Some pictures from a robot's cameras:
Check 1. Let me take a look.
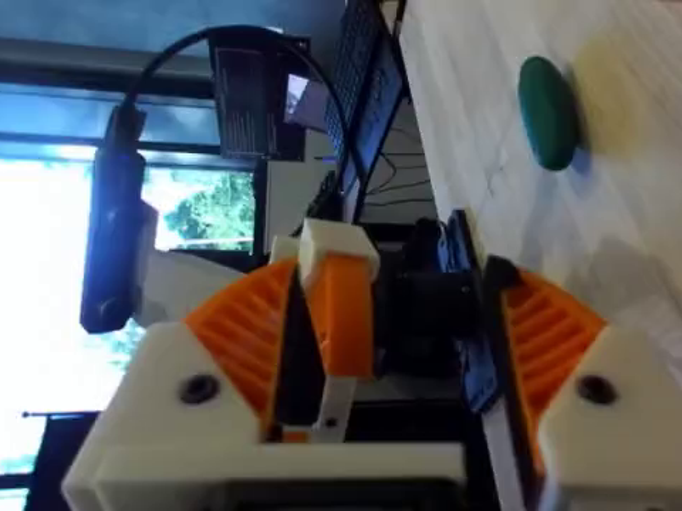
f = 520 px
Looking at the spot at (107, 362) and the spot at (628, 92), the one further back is the spot at (107, 362).
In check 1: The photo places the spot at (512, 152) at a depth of 0.43m.
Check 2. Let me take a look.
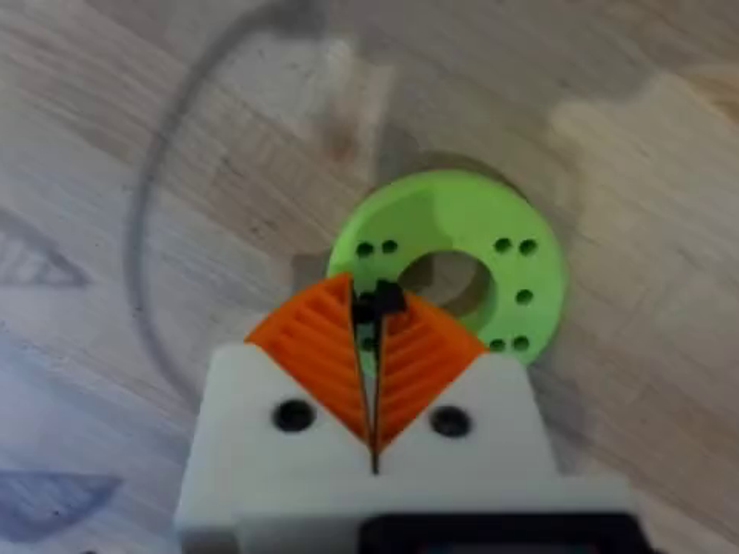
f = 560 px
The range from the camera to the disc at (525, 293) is 0.21m.
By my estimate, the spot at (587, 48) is 0.19m from the camera.
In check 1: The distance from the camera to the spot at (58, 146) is 3.24m.
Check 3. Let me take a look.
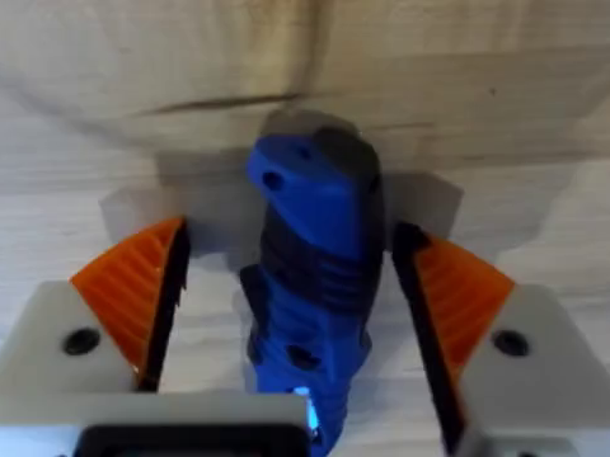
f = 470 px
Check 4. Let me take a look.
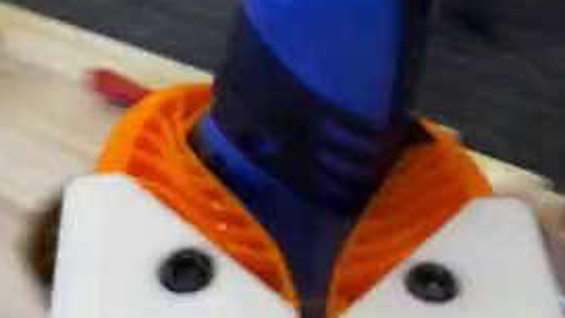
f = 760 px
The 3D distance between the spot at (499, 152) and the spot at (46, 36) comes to 1.41m.
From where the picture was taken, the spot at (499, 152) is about 2.07m away.
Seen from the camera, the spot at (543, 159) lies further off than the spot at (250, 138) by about 1.87m.
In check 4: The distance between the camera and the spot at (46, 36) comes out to 1.00m.
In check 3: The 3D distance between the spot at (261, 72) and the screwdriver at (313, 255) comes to 0.06m.
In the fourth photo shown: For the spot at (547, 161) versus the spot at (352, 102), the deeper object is the spot at (547, 161).
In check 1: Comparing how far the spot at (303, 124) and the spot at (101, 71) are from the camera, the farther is the spot at (101, 71).
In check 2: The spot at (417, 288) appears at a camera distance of 0.22m.
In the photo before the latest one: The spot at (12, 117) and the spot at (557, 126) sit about 0.19m from each other.
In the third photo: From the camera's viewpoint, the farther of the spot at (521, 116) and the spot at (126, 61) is the spot at (521, 116).
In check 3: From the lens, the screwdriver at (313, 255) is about 0.16m away.
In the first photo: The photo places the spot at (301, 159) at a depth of 2.34m.
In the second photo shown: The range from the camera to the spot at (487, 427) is 0.14m.
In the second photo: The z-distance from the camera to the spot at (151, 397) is 0.25m.
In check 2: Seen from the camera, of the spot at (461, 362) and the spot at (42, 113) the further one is the spot at (42, 113).
